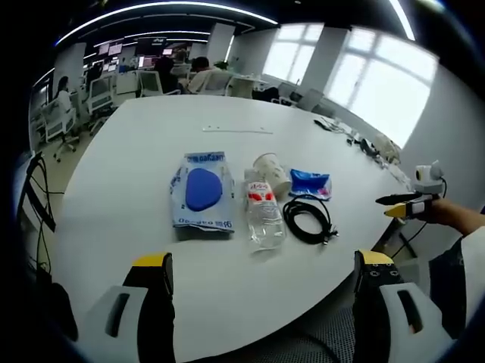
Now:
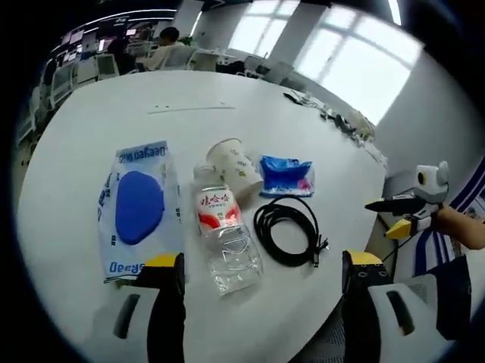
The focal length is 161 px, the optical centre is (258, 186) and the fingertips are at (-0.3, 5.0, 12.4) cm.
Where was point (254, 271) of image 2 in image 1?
[281, 239]
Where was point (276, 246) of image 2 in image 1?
[297, 227]
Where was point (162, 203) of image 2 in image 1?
[221, 189]
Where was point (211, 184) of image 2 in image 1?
[256, 180]
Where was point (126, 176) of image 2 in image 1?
[193, 171]
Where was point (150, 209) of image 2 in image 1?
[212, 192]
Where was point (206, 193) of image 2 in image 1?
[254, 183]
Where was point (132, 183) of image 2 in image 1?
[198, 175]
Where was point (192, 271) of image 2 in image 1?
[235, 233]
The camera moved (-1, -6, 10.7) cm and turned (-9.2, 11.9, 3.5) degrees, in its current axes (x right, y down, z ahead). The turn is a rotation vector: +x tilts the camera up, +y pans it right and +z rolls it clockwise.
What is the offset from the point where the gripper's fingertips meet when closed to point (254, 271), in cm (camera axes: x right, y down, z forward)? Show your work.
In image 1: (281, 239)
Lens distortion: too large to triangulate
Estimated depth ≈ 18.0 cm
Right of the camera ≈ -0.5 cm
Down from the camera ≈ 10.6 cm
Offset = (right, down, depth) − fingertips = (-0.5, 10.6, 18.0) − (-0.3, 5.0, 12.4) = (-0.2, 5.6, 5.6) cm
Would the fingertips close on that exact spot? no
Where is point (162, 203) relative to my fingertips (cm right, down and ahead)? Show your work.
In image 1: (221, 189)
Lens distortion: too large to triangulate
Estimated depth ≈ 18.8 cm
Right of the camera ≈ -12.9 cm
Down from the camera ≈ 2.2 cm
Offset = (right, down, depth) − fingertips = (-12.9, 2.2, 18.8) − (-0.3, 5.0, 12.4) = (-12.6, -2.8, 6.4) cm
Would the fingertips close on that exact spot? no
